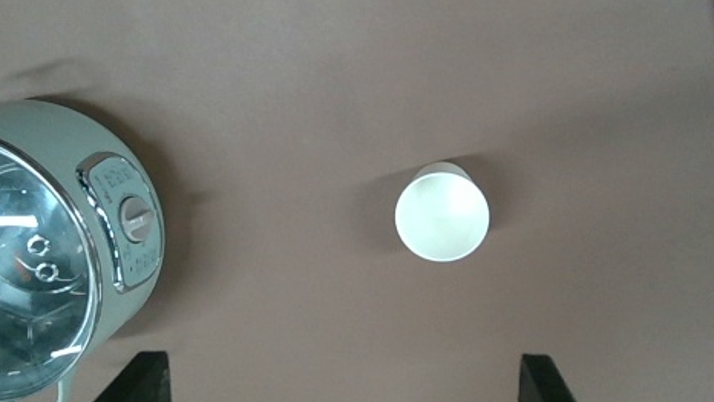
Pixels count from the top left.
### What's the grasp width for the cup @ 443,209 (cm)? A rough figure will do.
About 8 cm.

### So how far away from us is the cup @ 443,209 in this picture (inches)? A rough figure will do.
About 19 in.

